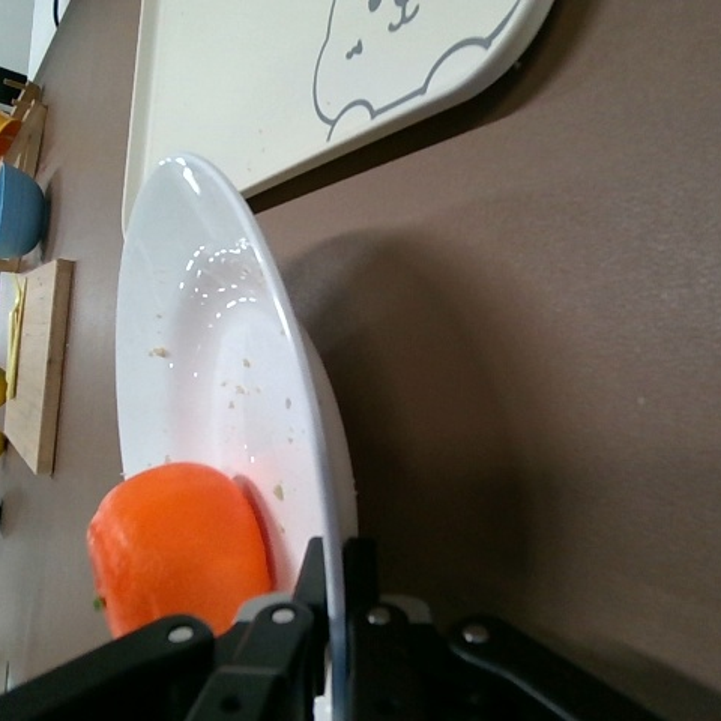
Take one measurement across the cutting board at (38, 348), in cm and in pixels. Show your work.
Actual size ≈ 23.8 cm
Edges: (27, 462), (47, 263)
Size in pixels = sqrt((47 - 27)^2 + (462 - 263)^2) = 200 px
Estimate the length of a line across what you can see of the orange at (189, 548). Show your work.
Actual size ≈ 5.6 cm
Edges: (93, 568), (261, 535)
Size in pixels = sqrt((261 - 93)^2 + (568 - 535)^2) = 171 px
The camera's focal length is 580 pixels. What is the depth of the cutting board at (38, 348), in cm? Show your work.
Distance from the camera = focal length * actual size / size in pixels = 580 * 23.8 / 200 = 69.0 cm
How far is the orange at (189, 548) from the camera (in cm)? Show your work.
Distance from the camera = focal length * actual size / size in pixels = 580 * 5.6 / 171 = 19.0 cm
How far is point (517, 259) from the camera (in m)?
0.157
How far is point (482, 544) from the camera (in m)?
0.157
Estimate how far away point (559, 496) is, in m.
0.141
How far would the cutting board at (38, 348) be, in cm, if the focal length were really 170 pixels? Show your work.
Distance from the camera = focal length * actual size / size in pixels = 170 * 23.8 / 200 = 20.2 cm
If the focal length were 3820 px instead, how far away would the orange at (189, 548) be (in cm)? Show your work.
Distance from the camera = focal length * actual size / size in pixels = 3820 * 5.6 / 171 = 125.1 cm
